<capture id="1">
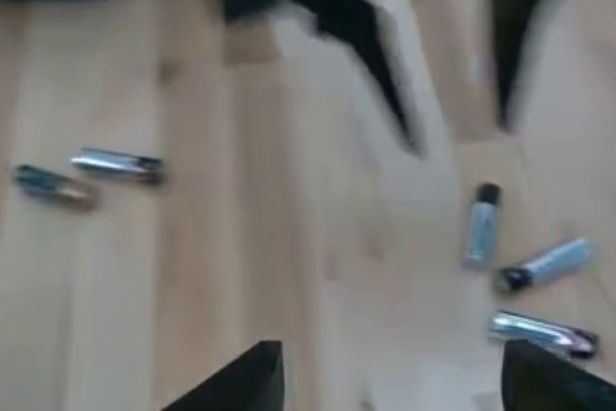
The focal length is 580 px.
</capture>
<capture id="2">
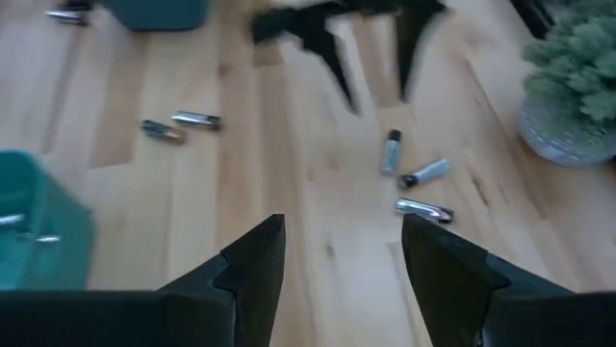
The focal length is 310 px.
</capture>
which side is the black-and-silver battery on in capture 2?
left

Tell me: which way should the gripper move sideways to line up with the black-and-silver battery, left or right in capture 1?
left

